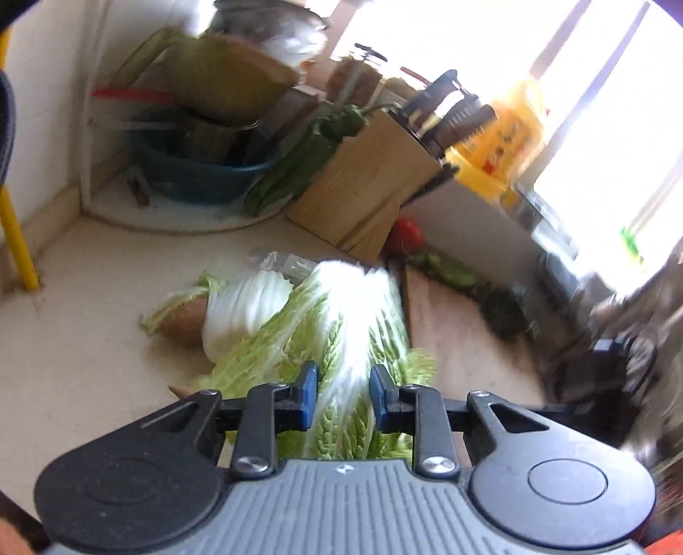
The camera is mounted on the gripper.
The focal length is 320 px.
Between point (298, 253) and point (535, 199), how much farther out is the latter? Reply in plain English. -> 13.2 cm behind.
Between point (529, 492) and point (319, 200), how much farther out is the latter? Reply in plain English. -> 39.4 cm behind.
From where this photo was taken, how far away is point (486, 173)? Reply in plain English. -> Estimated at 47.4 cm.
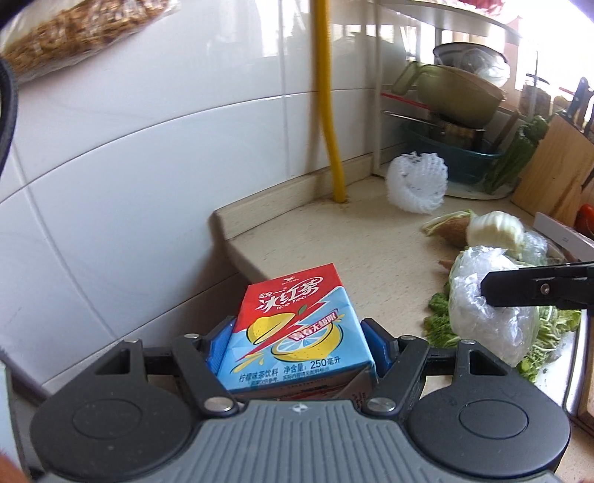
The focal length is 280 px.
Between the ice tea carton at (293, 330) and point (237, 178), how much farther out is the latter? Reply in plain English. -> 22.0 cm behind.
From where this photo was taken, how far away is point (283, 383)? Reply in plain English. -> Estimated at 9.1 cm.
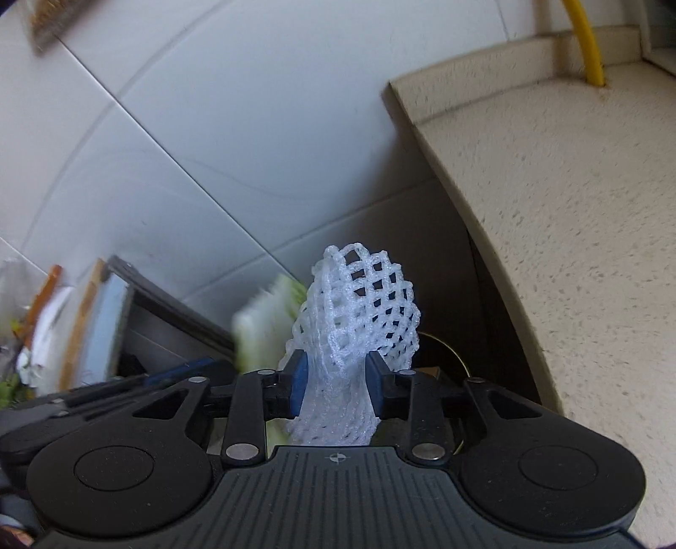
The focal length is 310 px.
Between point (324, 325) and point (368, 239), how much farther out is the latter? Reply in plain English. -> 22.9 cm behind.
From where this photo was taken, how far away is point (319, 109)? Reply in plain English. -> Estimated at 23.8 cm.
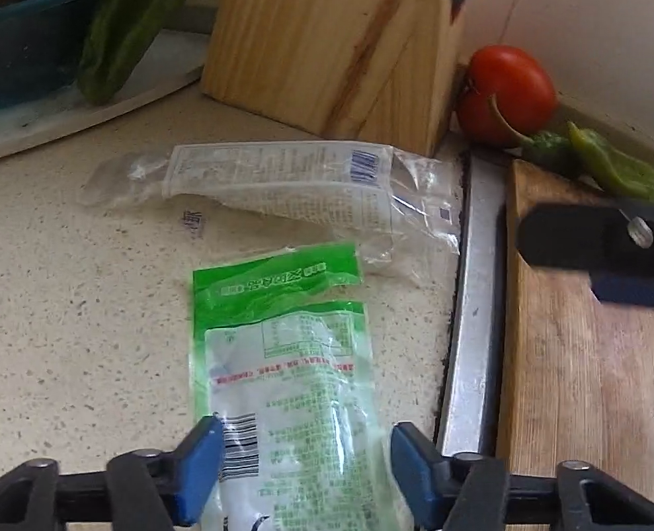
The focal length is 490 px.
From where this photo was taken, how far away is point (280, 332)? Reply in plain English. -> Estimated at 18.1 cm.
